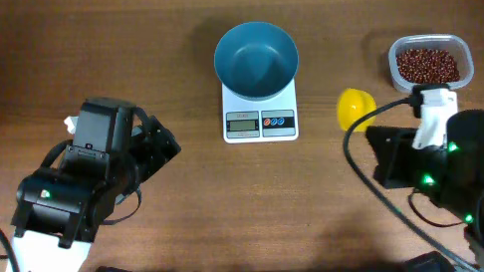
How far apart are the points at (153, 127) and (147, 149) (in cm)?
3.9
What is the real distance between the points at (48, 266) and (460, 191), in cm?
41.8
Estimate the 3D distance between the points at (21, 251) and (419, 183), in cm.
42.7
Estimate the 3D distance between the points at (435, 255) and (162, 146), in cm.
45.1
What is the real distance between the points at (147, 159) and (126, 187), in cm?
5.4
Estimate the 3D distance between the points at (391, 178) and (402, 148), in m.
0.039
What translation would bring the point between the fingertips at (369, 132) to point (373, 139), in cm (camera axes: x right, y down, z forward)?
0.1, 0.9, -1.7
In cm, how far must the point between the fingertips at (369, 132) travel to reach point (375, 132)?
2.1
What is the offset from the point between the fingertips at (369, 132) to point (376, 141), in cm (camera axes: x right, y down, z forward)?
0.5, 1.2, -1.8
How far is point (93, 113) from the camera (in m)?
0.498
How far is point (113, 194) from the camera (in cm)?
49.5
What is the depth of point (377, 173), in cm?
55.9
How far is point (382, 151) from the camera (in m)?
0.610
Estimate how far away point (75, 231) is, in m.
0.435
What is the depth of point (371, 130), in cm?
63.1
